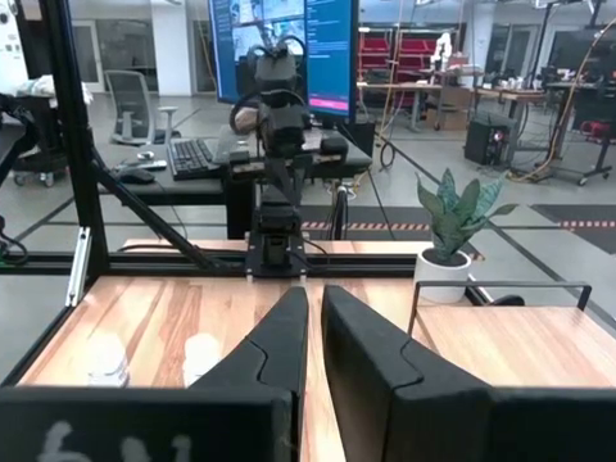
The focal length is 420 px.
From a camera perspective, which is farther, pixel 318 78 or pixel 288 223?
pixel 318 78

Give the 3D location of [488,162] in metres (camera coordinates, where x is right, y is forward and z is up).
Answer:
(2.001, 4.835, 0.765)

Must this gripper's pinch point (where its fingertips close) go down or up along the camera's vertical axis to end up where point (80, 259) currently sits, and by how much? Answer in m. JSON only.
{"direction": "down", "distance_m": 0.038}

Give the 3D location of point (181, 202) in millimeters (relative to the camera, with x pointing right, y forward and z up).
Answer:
(-421, 1354, 95)

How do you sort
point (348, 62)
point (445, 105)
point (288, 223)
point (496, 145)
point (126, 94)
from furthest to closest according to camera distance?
1. point (445, 105)
2. point (496, 145)
3. point (126, 94)
4. point (348, 62)
5. point (288, 223)

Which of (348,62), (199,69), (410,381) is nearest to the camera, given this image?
(410,381)

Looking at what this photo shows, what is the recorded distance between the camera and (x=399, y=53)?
4808 millimetres

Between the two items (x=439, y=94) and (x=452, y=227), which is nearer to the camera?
(x=452, y=227)

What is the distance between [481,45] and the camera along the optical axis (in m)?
4.92

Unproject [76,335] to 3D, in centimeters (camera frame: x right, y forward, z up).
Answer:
(-39.6, 67.5, -17.9)

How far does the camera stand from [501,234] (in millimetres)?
3436

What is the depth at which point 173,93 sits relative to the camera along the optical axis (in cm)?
440.0

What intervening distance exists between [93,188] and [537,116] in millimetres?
5486

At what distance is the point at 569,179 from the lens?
488.7cm

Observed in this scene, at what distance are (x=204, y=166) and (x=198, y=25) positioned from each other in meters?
3.38

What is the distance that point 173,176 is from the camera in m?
1.44

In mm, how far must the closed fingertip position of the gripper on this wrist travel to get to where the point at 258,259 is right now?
812

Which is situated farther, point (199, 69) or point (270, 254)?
point (199, 69)

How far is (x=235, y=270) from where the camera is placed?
90.0 centimetres

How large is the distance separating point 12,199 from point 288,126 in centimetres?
380.2

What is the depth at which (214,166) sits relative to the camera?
148.5cm

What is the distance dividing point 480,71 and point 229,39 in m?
4.25

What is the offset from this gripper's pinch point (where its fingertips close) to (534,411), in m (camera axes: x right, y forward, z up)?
(0.018, -0.073, 0.005)

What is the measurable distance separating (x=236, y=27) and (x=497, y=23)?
4418mm

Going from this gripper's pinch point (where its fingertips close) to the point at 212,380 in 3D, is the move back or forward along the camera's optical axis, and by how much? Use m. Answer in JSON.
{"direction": "back", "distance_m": 0.049}

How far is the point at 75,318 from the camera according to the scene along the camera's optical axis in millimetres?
719

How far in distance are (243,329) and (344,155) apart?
340mm
